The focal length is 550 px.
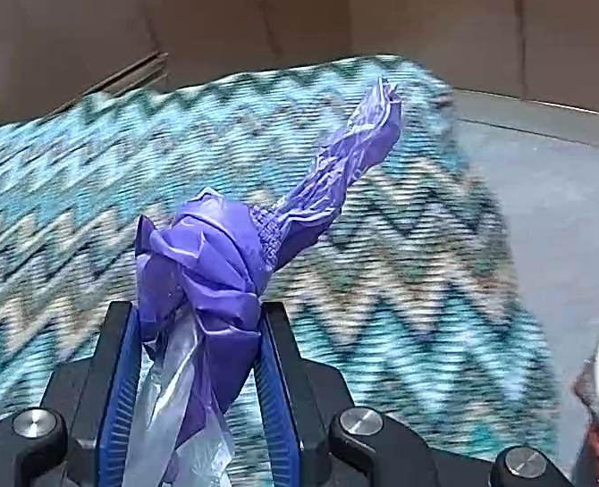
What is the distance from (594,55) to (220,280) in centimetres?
117.0

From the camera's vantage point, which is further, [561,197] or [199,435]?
[561,197]

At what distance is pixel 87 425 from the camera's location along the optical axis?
3.02 inches

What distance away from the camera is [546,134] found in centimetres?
119.8

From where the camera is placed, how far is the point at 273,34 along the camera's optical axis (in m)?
1.104

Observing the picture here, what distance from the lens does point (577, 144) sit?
45.50 inches

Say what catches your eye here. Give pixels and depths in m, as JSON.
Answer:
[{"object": "pale tiled floor", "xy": [565, 225], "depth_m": 0.981}]

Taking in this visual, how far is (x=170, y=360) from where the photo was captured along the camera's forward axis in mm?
116

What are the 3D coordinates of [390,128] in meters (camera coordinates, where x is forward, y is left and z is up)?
(0.167, -0.029, 0.035)

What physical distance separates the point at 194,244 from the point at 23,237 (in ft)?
1.232

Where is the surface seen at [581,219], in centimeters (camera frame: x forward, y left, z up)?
(98.2, -55.9, 3.2)

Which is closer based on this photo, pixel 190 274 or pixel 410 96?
pixel 190 274

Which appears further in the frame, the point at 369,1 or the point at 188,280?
the point at 369,1

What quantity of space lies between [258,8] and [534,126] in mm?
693

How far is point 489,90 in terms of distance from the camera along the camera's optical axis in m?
1.223

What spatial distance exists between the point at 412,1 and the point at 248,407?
1155 mm

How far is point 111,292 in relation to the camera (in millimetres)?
355

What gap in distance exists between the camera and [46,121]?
0.612 m
